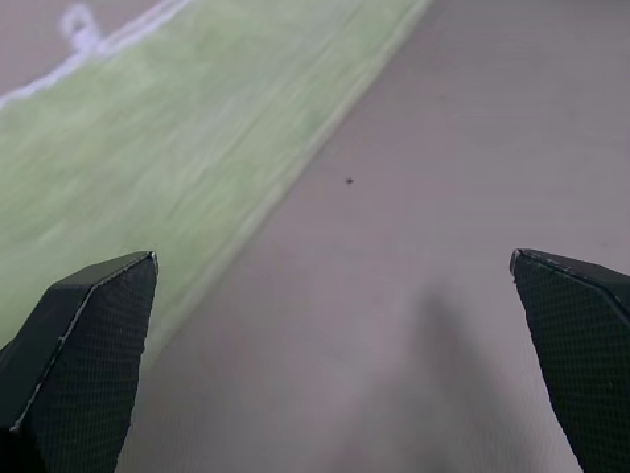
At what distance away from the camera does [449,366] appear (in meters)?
0.12

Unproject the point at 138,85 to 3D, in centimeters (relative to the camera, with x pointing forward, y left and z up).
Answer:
(18.7, 6.5, 5.6)

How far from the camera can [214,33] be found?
0.21 m

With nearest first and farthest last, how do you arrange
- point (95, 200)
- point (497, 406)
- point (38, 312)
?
1. point (38, 312)
2. point (497, 406)
3. point (95, 200)

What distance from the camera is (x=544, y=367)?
0.304ft

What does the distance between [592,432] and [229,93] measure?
145 mm

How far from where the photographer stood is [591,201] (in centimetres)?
15.1

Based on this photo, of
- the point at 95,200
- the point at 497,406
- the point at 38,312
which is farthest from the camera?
the point at 95,200

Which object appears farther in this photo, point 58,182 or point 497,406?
point 58,182

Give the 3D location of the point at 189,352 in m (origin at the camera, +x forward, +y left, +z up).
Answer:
(0.121, 0.029, -0.027)

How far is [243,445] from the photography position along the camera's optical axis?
0.11 metres

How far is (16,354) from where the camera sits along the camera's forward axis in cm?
6.3

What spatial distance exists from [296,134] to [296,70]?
0.112ft

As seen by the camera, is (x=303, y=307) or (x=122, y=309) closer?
(x=122, y=309)

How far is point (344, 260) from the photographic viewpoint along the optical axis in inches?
5.51

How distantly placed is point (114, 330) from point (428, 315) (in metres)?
0.08

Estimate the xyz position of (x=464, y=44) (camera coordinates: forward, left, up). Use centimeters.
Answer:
(20.8, -5.9, 7.7)

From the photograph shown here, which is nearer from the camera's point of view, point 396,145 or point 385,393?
point 385,393

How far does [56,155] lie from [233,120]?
5.9 cm

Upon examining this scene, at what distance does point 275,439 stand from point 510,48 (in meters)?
0.17

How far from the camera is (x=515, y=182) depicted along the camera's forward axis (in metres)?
0.16

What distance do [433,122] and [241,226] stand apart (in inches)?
3.03

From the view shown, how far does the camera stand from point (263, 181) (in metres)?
0.15
